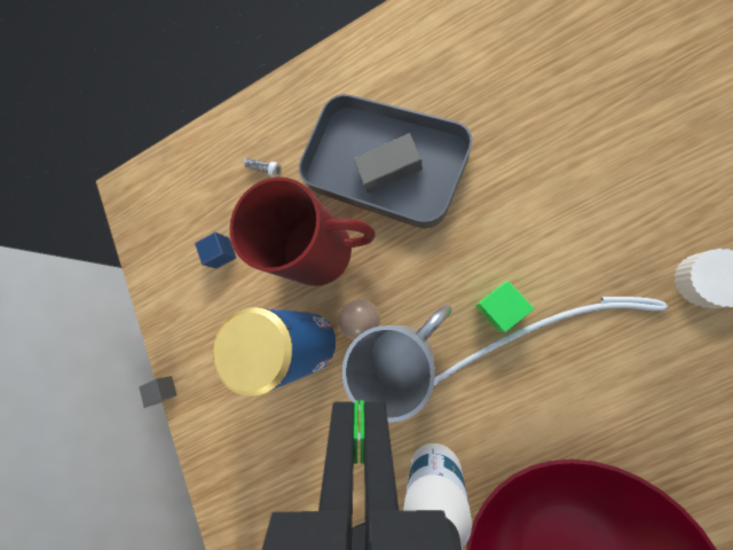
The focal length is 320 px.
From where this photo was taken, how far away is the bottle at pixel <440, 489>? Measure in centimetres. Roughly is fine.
About 24 centimetres.
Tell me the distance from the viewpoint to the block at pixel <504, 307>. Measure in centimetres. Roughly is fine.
About 29 centimetres.
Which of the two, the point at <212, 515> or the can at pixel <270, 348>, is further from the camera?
The point at <212, 515>.
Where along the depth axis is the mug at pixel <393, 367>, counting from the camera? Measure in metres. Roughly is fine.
About 0.33 metres.
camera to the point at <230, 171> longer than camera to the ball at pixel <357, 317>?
Yes.
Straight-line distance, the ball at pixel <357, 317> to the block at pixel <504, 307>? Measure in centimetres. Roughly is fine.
About 14 centimetres.
